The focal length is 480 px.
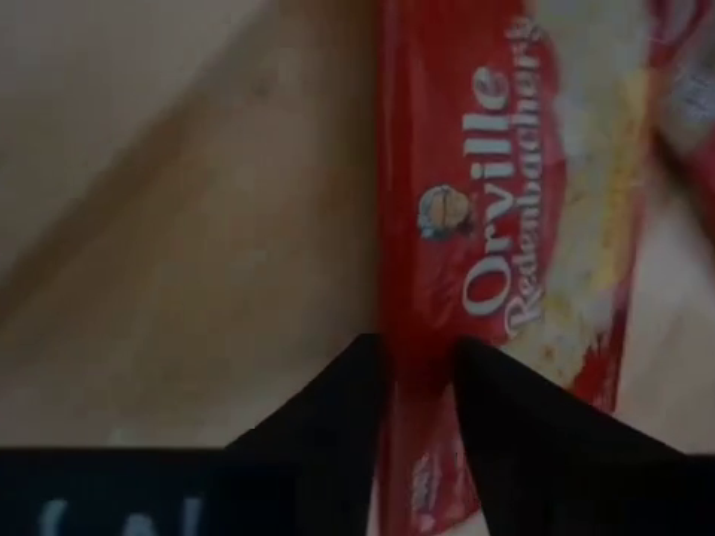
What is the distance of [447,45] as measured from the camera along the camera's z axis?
0.301ft

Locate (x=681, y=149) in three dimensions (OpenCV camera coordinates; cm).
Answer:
(10.2, -3.7, 14.6)

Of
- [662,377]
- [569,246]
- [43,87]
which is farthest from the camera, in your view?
[662,377]

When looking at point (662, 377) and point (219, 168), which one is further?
point (662, 377)

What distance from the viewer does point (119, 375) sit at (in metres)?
0.089

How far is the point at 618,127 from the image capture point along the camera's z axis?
0.406ft

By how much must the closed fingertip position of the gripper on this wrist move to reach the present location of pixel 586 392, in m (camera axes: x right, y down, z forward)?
(0.053, 0.017, 0.031)

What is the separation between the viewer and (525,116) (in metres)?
0.104

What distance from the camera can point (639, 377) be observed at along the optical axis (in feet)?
0.609

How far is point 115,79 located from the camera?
7.8 centimetres

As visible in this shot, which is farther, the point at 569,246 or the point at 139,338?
the point at 569,246

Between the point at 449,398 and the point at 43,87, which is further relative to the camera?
the point at 449,398

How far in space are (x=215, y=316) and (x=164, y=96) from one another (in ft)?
0.134

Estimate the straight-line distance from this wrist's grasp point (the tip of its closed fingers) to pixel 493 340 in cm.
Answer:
1.8

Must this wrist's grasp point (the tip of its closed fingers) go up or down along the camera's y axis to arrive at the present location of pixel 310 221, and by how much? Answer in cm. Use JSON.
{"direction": "up", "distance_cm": 3.0}

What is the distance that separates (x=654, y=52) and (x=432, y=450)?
0.119m

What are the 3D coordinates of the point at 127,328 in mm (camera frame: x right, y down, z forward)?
(-41, 11, 87)

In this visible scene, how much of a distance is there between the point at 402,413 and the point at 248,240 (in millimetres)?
48

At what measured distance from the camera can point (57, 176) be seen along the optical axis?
7.7cm

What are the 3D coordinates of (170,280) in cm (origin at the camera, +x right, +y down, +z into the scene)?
(-3.4, 0.2, 8.9)

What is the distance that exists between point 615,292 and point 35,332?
142 mm

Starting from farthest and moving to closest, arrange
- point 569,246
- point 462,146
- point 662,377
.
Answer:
point 662,377 → point 569,246 → point 462,146

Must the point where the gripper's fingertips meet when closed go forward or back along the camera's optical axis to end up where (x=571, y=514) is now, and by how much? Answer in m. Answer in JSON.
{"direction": "back", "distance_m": 0.054}

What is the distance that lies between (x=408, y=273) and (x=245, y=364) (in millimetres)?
39

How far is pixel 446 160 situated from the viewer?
0.095 meters

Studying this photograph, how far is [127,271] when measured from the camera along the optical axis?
0.085 meters

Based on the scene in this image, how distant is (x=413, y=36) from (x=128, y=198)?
0.191ft
